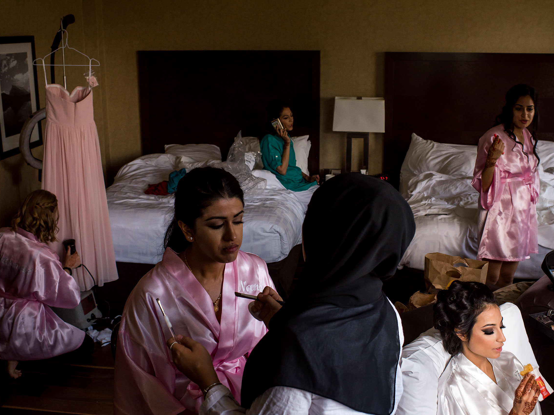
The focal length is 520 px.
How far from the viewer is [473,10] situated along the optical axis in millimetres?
4600

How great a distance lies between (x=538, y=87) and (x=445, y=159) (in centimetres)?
109

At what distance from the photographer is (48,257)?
262 centimetres

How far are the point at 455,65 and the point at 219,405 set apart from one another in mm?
4304

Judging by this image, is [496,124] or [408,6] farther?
[408,6]

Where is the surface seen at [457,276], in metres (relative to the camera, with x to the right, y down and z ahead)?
(0.94, 0.36, 2.72)

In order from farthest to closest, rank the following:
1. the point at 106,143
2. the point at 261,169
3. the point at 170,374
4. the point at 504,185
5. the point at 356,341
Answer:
the point at 106,143 > the point at 261,169 > the point at 504,185 > the point at 170,374 > the point at 356,341

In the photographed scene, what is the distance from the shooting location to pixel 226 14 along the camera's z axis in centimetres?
496

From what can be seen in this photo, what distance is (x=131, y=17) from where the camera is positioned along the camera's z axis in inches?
203

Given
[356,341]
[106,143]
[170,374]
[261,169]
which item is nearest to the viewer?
[356,341]

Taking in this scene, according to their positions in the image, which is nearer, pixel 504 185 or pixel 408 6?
pixel 504 185

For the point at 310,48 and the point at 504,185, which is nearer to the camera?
the point at 504,185

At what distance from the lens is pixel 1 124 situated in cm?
384

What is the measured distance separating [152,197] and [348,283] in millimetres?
3087

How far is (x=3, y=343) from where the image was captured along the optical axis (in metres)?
2.66

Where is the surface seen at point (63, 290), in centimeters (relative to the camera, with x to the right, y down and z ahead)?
(-109, 42, 268)

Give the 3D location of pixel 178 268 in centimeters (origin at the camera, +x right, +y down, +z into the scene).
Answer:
(-31, 19, 166)

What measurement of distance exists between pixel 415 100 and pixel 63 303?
11.5 feet

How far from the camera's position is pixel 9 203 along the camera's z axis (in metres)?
4.02

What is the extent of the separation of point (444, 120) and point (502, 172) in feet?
5.90

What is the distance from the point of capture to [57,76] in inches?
182

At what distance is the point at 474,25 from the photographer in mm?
4623

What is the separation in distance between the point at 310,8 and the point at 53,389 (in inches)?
150
